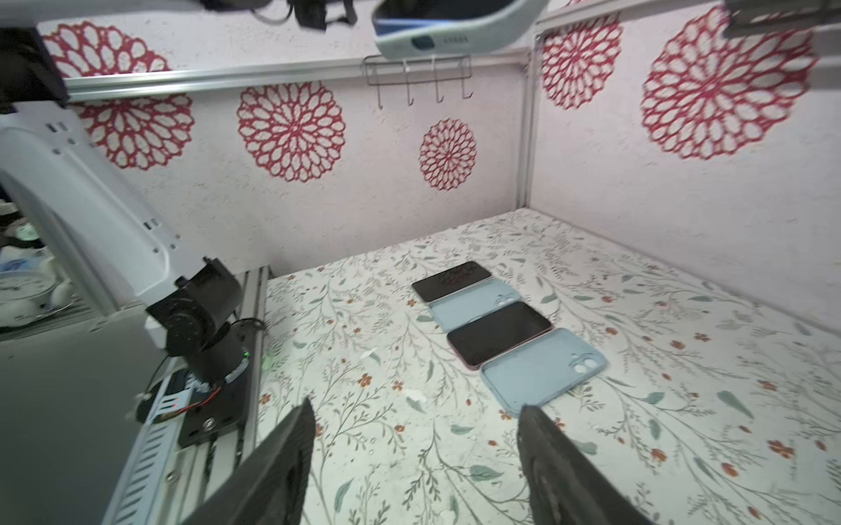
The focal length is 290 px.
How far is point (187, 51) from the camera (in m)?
0.508
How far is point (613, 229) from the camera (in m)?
0.673
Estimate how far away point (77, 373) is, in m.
0.456
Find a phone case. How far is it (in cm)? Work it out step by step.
Position in the image: (527, 376)
Endpoints: (529, 341), (558, 395)
Size in the image = √((558 - 529)² + (395 - 341)²) = 61 px
Physical size ≈ 7.8 cm
Distance from the camera = focal length × physical size / size in the image = 290 × 7.8 / 61 = 37.1 cm
